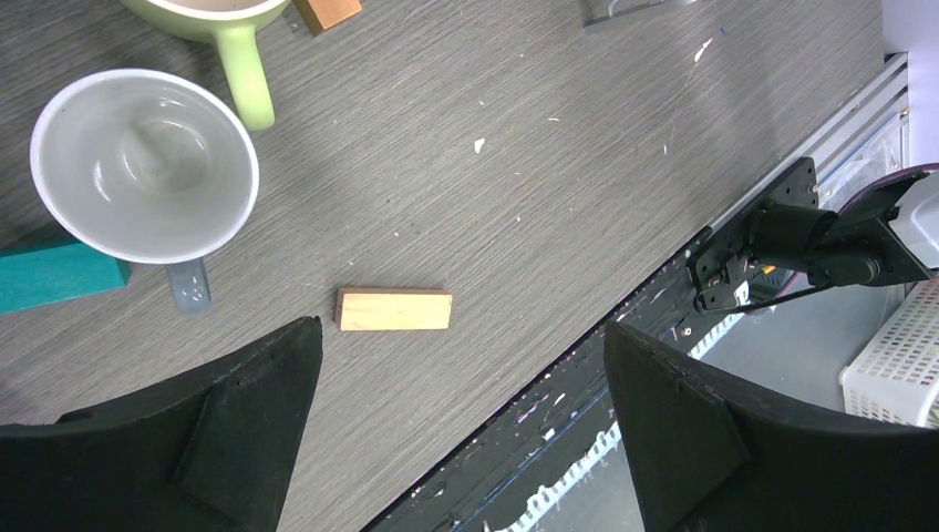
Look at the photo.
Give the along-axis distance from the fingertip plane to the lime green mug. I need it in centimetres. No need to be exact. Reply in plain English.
Depth-wise, along the approach, the lime green mug lies in front of the fingers by 8 centimetres.
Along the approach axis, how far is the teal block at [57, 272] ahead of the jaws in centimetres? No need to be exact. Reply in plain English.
The forward distance from the fingertips along the gripper's pointing direction to the teal block at [57, 272] is 5 centimetres.
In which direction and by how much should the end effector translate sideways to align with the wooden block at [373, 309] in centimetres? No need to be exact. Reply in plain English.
To be in line with the wooden block at [373, 309], the fingertips should slide 6 centimetres left.
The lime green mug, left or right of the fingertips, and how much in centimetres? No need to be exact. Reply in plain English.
The sideways correction needed to align the end effector with the lime green mug is 8 centimetres left.
